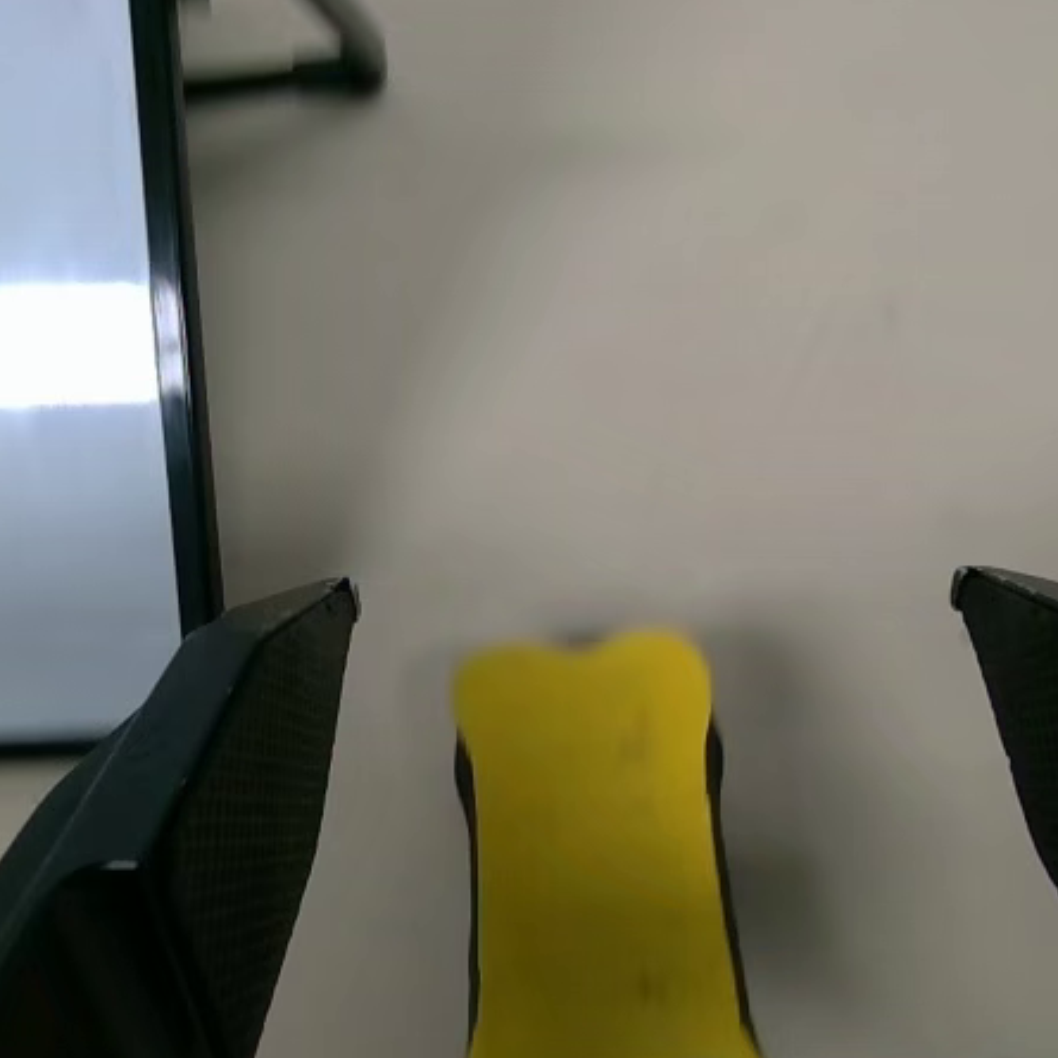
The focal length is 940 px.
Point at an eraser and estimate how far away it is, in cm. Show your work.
Location: (597, 849)
Opposite edges: (472, 872), (724, 864)
Size in pixels = √((724 − 472)² + (872 − 864)²) = 252 px
Actual size ≈ 2.9 cm
Depth = focal length × actual size ÷ size in pixels = 940 × 2.9 ÷ 252 = 10.8 cm
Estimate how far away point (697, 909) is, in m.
0.11
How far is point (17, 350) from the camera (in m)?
0.13
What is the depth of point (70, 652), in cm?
13.5
